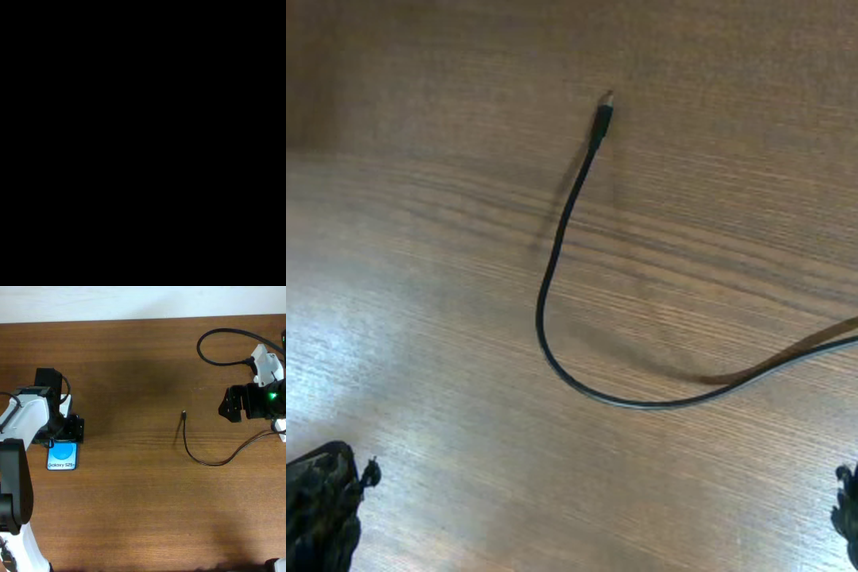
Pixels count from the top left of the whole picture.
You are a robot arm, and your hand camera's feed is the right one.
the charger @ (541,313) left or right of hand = left
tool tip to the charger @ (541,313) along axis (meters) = 0.222
